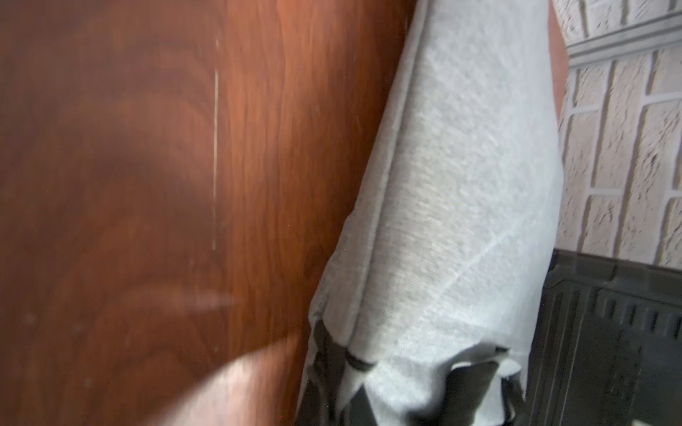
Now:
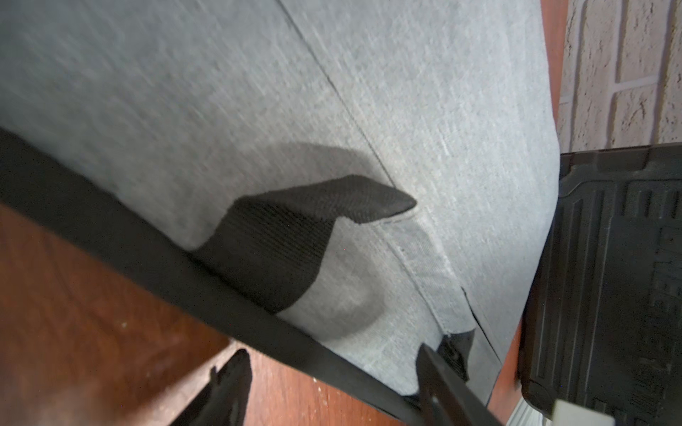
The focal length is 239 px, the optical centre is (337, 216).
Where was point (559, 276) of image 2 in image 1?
[539, 353]
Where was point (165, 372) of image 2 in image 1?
out of view
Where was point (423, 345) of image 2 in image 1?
moved
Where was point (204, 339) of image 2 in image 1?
out of view
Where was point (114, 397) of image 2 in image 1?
out of view
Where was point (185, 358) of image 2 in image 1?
out of view
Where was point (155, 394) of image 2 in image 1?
out of view
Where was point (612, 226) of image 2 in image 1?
[584, 320]
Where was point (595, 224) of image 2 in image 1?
[571, 316]
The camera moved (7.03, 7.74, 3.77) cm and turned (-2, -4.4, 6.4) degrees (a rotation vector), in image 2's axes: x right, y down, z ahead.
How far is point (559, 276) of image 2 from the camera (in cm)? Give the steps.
Match in image 1: (539, 353)
Lens distortion: small, but non-square pixels can throw off triangulation
Estimated depth ≈ 32.4 cm
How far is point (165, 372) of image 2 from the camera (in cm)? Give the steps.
Match in image 1: out of view, so can't triangulate
Estimated depth ≈ 9.1 cm
